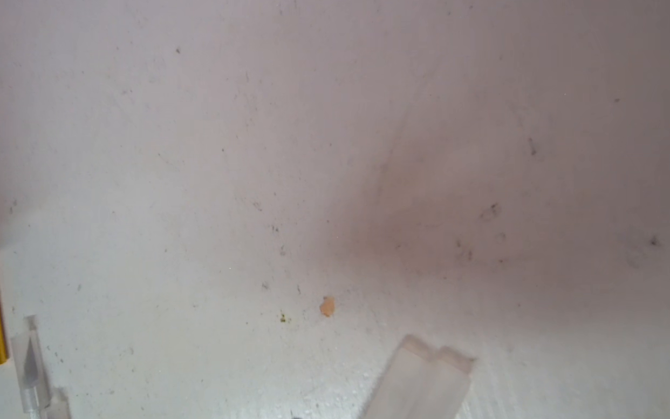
Is point (545, 349) nearer to the point the photo was taken from than point (25, 282)? Yep
Distance of point (343, 314) from the lens? (Unit: centimetres) 14.4
does point (285, 153) exceed 30 cm in distance from the camera Nope
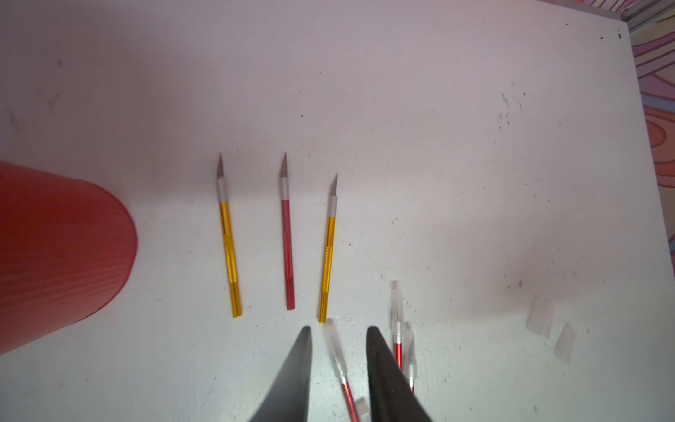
Is point (591, 62) nearer to the point the photo was taken from than point (286, 105)? Nope
Distance of point (322, 226) from the lens? (Unit: centimetres) 23.3
does point (539, 391) exceed 20 cm in distance from the camera Yep
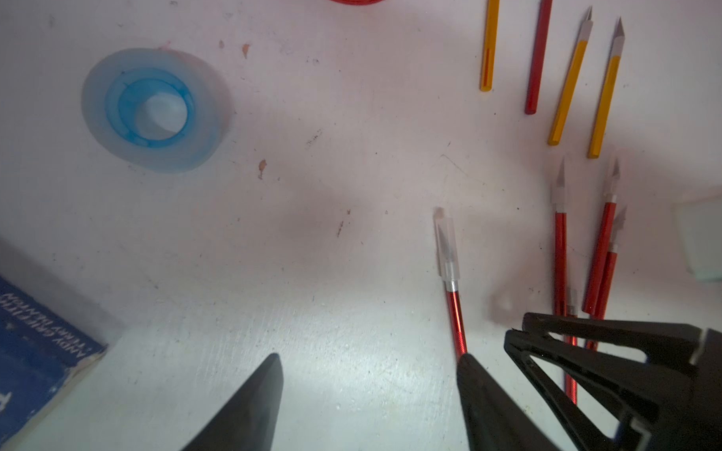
Is point (434, 355) nearer to the point the photo was taken from than point (563, 89)? Yep
Distance of point (608, 232) from the lens? (Unit: centimetres) 22.6
does point (404, 170) exceed 40 cm in distance from the camera Nope
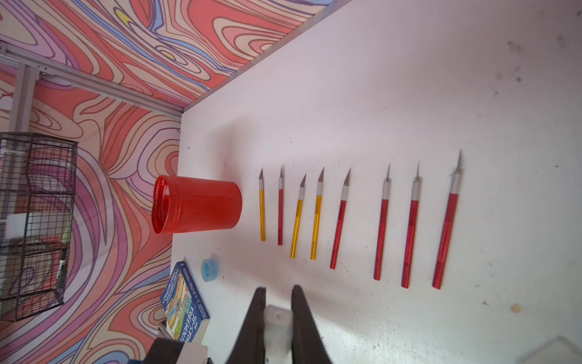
Is point (439, 301) nearer to the point the photo was taken from than point (306, 32)? Yep
Distance of point (85, 136) from the lens? (Unit: centimetres) 61.6
does point (339, 47) exceed 16 cm in distance from the camera Yep
